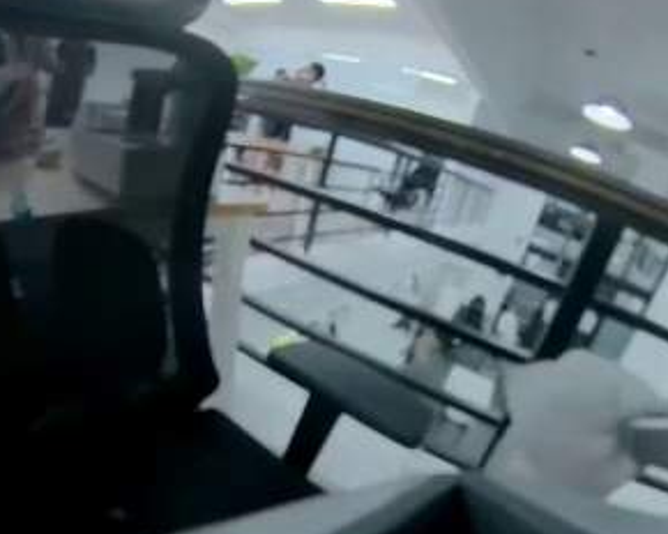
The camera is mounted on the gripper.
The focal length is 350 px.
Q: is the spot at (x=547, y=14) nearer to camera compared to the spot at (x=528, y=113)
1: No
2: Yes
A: 2: Yes
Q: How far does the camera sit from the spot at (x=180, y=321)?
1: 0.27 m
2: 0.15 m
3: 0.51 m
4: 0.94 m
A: 3: 0.51 m
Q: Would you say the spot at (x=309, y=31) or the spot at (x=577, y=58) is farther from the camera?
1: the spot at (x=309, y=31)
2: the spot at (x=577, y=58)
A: 1: the spot at (x=309, y=31)
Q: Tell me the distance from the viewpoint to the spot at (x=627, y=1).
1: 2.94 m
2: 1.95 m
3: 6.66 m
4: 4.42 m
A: 2: 1.95 m
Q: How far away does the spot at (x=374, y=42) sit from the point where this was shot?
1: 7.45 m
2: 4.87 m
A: 2: 4.87 m
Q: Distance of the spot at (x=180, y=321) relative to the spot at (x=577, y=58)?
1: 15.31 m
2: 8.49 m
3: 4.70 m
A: 3: 4.70 m
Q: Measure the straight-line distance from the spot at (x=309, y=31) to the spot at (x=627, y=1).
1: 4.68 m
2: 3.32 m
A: 1: 4.68 m
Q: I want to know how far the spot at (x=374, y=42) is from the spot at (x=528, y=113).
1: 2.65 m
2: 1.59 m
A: 1: 2.65 m
